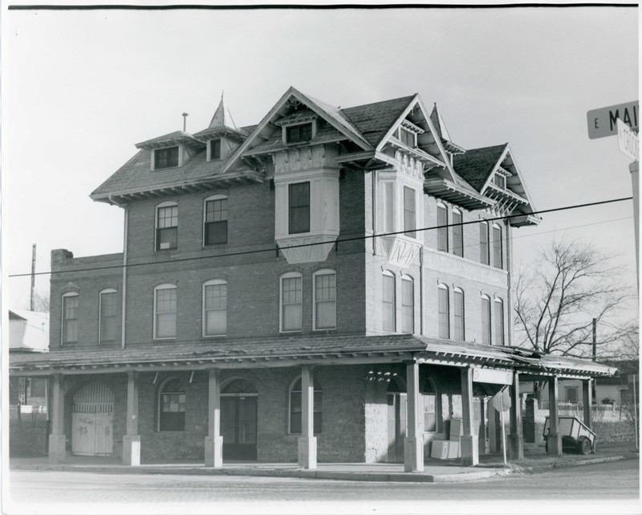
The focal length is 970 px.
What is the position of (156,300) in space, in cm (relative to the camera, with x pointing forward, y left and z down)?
(3288, 555, 147)

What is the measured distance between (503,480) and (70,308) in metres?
17.8

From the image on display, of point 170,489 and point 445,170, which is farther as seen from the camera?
point 445,170

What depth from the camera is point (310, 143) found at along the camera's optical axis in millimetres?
28969

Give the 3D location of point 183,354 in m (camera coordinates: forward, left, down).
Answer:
(28.81, 4.08, 2.88)

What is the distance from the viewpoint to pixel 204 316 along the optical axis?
31.8 m

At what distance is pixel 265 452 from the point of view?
29.4 metres

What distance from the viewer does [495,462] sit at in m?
28.2

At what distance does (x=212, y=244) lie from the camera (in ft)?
105

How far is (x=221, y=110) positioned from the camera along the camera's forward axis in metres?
33.4

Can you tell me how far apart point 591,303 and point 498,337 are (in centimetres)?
1481

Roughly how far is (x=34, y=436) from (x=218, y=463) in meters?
13.2

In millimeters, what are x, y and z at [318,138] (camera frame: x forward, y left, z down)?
(28906, 60, -3531)

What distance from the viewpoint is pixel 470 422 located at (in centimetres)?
2705

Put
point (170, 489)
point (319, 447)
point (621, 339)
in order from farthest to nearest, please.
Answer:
point (621, 339) > point (319, 447) > point (170, 489)

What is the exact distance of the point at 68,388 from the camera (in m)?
33.7

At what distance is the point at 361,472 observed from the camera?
24.1 m

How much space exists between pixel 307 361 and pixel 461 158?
1241 centimetres

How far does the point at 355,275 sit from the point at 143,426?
9.13m

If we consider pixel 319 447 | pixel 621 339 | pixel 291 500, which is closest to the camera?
pixel 291 500

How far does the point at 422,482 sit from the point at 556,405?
1058 centimetres

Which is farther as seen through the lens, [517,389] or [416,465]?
[517,389]

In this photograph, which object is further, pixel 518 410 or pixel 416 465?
pixel 518 410
